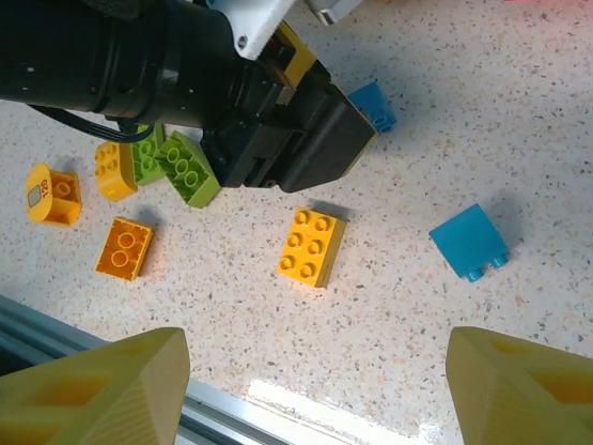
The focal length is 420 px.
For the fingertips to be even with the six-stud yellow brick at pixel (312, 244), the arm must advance 165 mm.
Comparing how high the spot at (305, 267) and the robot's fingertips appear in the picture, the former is higher.
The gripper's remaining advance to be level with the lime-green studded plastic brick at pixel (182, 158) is 258 mm.
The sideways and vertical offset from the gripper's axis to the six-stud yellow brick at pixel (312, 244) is 1 mm left and 81 mm down.
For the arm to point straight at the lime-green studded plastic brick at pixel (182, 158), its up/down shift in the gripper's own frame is 57 mm down.
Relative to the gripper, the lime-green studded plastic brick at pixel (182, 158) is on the left.
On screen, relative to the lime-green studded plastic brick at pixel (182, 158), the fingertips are lower.
